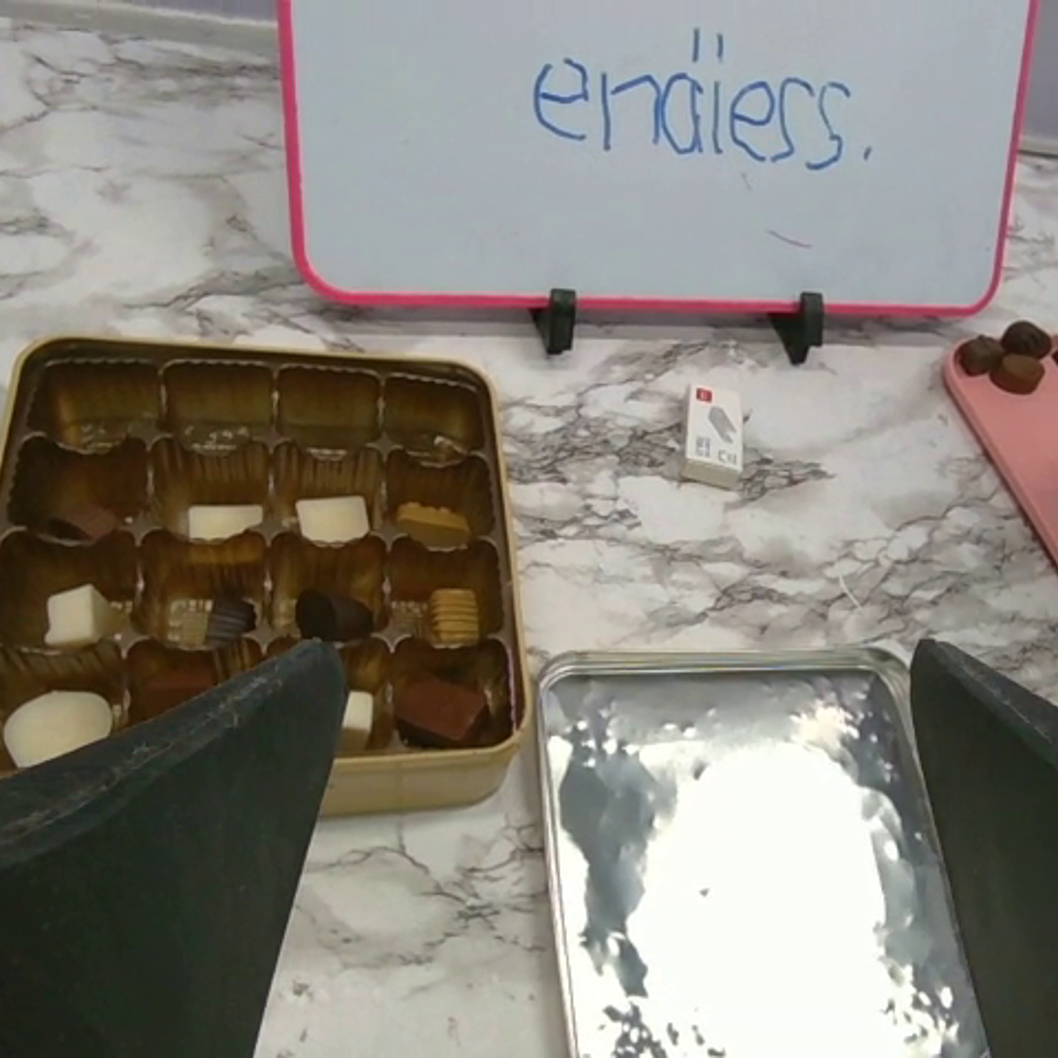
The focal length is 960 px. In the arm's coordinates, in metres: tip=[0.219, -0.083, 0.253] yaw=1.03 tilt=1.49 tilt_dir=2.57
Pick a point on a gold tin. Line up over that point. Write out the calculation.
Gold tin: pixel (157, 428)
Where the gripper would land: (449, 975)
Gap right in the picture ≈ -0.138 m
Gap up in the picture ≈ 0.173 m
Picture right, in the arm's axes = (cos(yaw), sin(yaw)) = (cos(1.03), sin(1.03)) = (0.515, 0.857)
Picture up, in the arm's axes = (-sin(yaw), cos(yaw)) = (-0.857, 0.515)
Move = gap right * picture right + gap up * picture up = -0.138 * (0.515, 0.857) + 0.173 * (-0.857, 0.515) = (-0.219, -0.029) m
New position = tip + move = (0.219, -0.083) + (-0.219, -0.029) = (0.000, -0.112) m
Distance to move = sqrt((-0.219)^2 + (-0.029)^2) = 0.221 m
Lined up before the move (within 0.02 m)? 0.221 >= 0.02, so no
